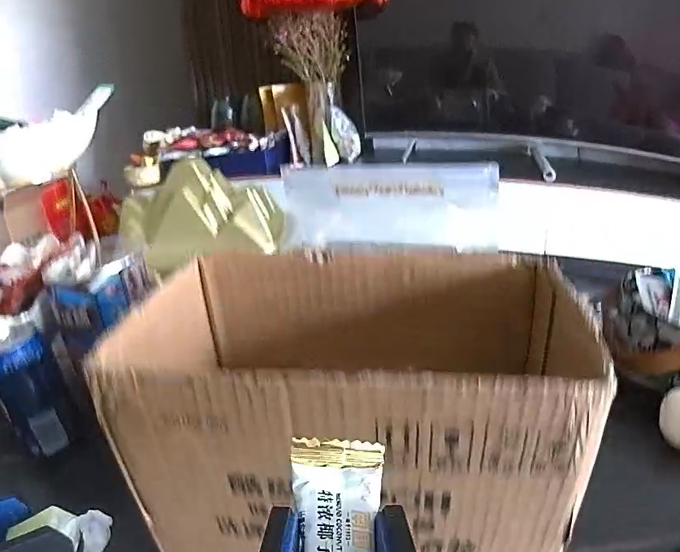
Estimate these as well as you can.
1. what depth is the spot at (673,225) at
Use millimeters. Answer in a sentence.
The distance from the camera to the spot at (673,225) is 1170 mm.
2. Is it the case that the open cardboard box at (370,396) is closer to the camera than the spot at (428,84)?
Yes
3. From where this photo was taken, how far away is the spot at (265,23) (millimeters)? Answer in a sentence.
The spot at (265,23) has a depth from the camera of 1519 mm.
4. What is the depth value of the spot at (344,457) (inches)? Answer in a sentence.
From where the picture was taken, the spot at (344,457) is about 4.2 in away.
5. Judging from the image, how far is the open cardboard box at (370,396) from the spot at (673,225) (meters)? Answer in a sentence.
The real-world distance between the open cardboard box at (370,396) and the spot at (673,225) is approximately 1.361 m.
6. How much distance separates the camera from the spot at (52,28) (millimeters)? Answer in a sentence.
The z-distance from the camera to the spot at (52,28) is 2257 mm.
